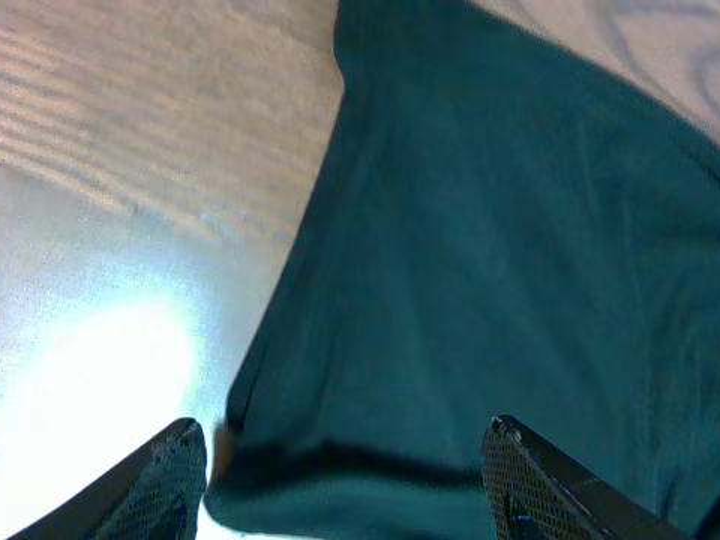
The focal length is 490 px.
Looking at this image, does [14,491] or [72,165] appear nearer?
[72,165]

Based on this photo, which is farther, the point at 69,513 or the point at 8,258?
the point at 8,258

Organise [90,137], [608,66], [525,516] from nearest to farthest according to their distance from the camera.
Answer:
[525,516] < [90,137] < [608,66]

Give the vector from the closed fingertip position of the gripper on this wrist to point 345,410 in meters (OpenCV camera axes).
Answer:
(-0.007, 0.071, 0.268)

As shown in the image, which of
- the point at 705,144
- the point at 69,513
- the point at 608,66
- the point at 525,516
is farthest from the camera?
the point at 705,144

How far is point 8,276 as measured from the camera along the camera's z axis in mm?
300

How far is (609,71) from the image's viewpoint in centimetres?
36.6

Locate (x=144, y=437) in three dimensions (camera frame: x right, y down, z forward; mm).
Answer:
(-152, 118, 337)

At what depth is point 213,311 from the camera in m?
0.33

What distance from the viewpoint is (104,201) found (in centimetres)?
30.5

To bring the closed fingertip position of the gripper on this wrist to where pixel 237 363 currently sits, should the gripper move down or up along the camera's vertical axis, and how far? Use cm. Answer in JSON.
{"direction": "down", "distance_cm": 3.2}

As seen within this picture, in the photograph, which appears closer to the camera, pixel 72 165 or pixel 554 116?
pixel 72 165

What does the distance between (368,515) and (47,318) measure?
0.27 metres

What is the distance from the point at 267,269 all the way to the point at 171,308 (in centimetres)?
7.0

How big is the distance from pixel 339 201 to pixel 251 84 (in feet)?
0.31

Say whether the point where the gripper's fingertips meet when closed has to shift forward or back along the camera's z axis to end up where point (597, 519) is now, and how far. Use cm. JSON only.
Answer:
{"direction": "back", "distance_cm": 3.7}

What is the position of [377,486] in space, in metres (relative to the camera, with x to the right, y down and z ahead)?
(0.013, 0.167, 0.375)

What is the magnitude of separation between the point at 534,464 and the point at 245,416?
1.005ft

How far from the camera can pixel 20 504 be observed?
326 millimetres

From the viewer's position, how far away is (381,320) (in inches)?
14.14

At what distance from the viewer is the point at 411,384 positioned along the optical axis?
1.221 ft

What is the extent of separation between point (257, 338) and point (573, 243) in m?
0.25

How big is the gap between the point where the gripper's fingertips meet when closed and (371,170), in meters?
0.27

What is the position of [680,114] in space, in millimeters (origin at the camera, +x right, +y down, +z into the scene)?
(251, -122, 386)

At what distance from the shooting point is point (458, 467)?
39.2 centimetres

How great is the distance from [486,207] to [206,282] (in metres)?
0.21

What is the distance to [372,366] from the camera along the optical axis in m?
0.36
